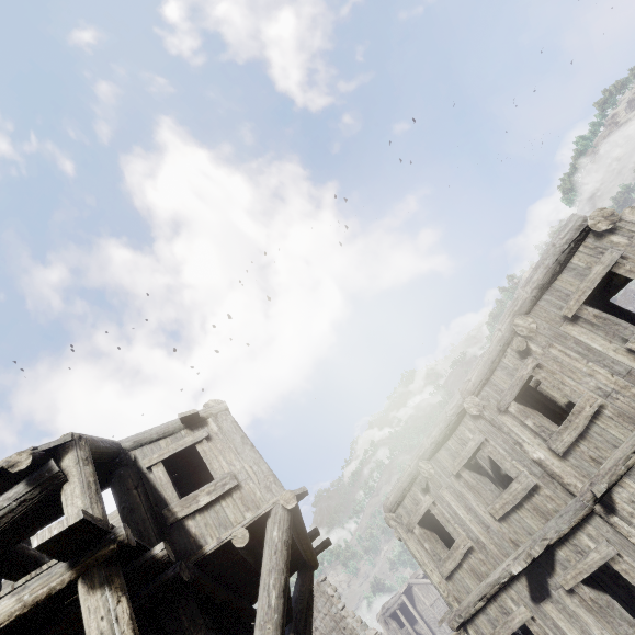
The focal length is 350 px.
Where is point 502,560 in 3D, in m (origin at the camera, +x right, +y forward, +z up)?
(4.09, 7.53, -5.40)

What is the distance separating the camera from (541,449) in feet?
23.1

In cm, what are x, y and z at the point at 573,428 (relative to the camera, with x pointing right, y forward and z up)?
(485, 658, -213)

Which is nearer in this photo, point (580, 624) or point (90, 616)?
point (90, 616)

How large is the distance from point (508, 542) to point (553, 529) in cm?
115

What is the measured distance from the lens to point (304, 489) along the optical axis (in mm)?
6623

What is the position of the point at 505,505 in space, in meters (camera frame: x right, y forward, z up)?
(4.08, 7.47, -4.11)

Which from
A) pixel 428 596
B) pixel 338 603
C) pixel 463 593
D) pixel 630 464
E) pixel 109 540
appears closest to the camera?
pixel 109 540

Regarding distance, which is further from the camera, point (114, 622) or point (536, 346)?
point (536, 346)

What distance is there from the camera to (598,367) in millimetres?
6365

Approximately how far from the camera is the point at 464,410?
8.28m

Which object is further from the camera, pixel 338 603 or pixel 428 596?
pixel 428 596

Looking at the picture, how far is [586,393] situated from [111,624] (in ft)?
25.8

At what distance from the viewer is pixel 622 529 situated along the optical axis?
5991 mm

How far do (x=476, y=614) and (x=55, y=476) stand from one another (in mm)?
9275

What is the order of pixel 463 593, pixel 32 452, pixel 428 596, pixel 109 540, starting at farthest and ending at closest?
pixel 428 596 → pixel 463 593 → pixel 32 452 → pixel 109 540

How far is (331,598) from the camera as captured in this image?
20.4 m

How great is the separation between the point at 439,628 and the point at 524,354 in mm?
47357

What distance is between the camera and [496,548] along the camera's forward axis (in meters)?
7.65

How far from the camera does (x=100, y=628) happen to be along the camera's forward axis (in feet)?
11.0

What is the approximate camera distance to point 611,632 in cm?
609

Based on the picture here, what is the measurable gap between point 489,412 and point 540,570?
10.6 feet

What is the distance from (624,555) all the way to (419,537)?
444cm
